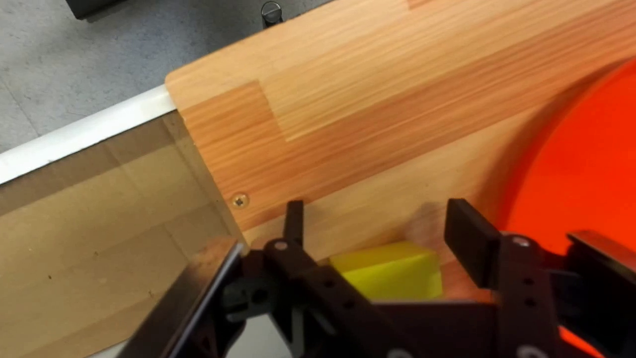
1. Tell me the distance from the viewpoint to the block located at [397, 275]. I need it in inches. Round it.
About 6 in
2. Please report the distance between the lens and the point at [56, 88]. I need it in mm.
About 660 mm
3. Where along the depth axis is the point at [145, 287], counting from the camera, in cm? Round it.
About 28 cm
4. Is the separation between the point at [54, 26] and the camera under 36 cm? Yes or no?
No
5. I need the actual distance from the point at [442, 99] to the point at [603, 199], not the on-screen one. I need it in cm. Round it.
About 10 cm
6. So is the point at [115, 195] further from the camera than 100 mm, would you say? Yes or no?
Yes
